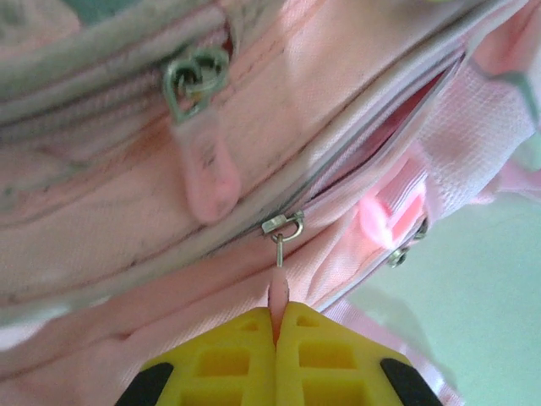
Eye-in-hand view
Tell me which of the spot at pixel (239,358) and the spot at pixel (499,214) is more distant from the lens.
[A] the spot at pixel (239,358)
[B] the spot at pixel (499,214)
B
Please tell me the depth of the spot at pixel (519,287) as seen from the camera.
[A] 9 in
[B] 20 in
A
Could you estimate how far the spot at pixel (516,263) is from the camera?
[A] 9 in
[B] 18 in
A
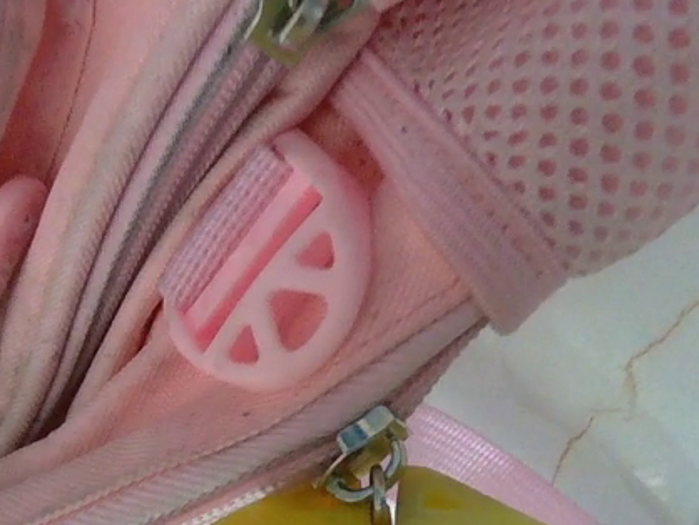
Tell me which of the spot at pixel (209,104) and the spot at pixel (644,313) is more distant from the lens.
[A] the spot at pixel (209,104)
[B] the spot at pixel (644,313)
B
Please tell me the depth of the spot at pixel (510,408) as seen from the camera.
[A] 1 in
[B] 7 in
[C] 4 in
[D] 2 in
B
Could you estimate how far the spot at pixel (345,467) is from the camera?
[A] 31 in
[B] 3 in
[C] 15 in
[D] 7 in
B
